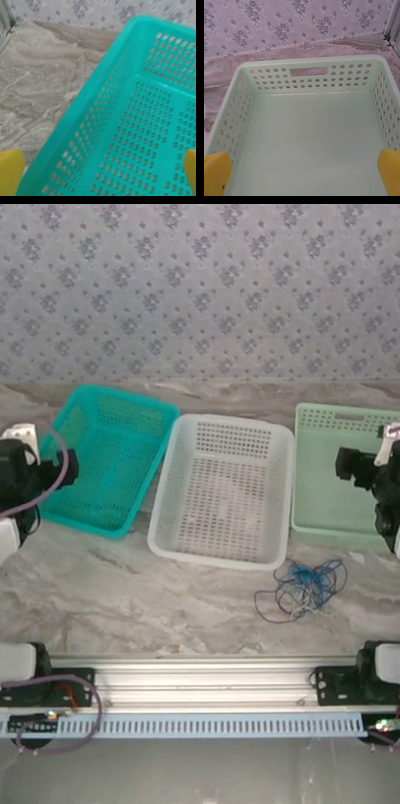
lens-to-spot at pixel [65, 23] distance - 16.2 inches
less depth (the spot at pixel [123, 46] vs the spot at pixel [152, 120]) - the spot at pixel [123, 46]
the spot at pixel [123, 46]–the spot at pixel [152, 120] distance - 5.1 inches
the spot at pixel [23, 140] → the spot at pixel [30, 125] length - 0.9 inches
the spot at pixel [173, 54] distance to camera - 10.5 inches
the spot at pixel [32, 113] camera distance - 10.3 inches
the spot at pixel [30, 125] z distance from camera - 9.9 inches
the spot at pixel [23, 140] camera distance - 9.4 inches
